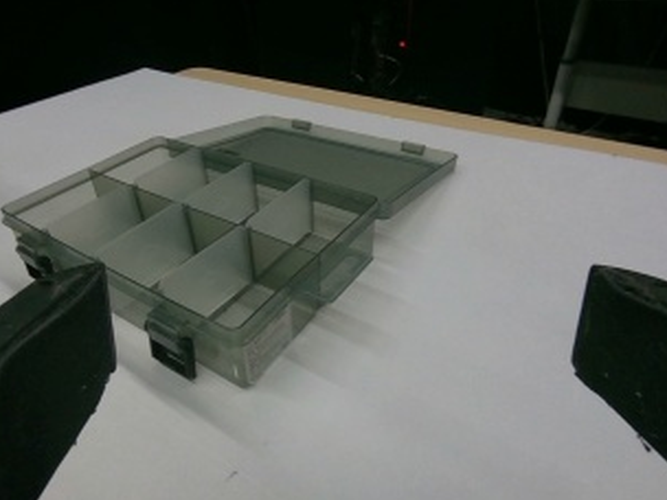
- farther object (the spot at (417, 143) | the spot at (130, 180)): The spot at (417, 143).
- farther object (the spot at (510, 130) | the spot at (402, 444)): The spot at (510, 130).
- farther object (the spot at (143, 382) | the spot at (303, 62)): The spot at (303, 62).
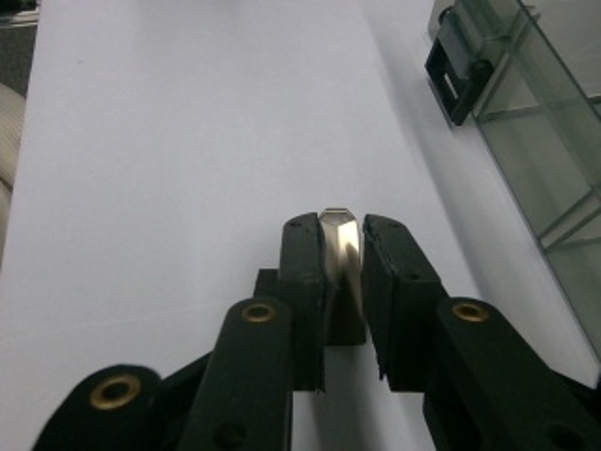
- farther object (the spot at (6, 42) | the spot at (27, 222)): The spot at (6, 42).
